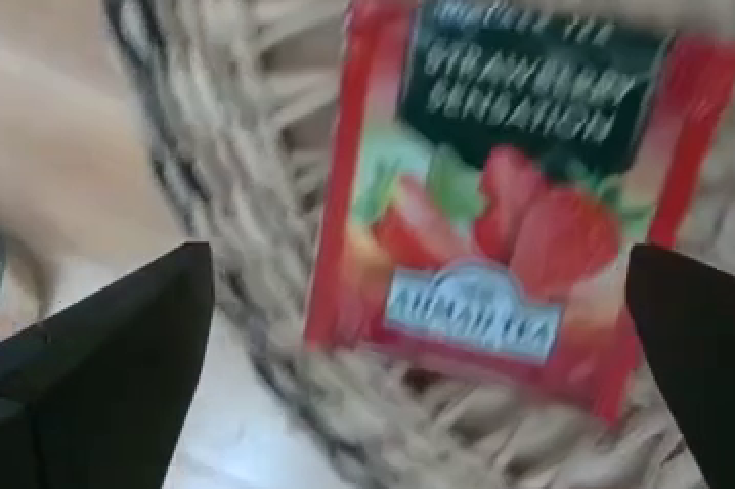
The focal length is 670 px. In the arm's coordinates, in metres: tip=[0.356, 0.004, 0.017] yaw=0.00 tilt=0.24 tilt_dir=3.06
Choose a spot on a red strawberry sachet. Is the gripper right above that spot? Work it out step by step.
Red strawberry sachet: at (527, 117)
Going straight down, the gripper lands at: (437, 221)
Error right in the picture ≈ 0.015 m
Error up in the picture ≈ 0.020 m
Picture right, in the arm's axes = (cos(yaw), sin(yaw)) = (cos(0.00), sin(0.00)) = (1.000, 0.000)
Picture up, in the arm's axes = (-sin(yaw), cos(yaw)) = (0.000, 1.000)
Move = error right × picture right + error up × picture up = 0.015 × (1.000, 0.000) + 0.020 × (0.000, 1.000) = (0.015, 0.020) m
Target = tip + move = (0.356, 0.004) + (0.015, 0.020) = (0.371, 0.024) m
Distance to move = √(0.015² + 0.020²) = 0.025 m
Lined up (within 0.02 m)? 0.025 ≥ 0.02, so no
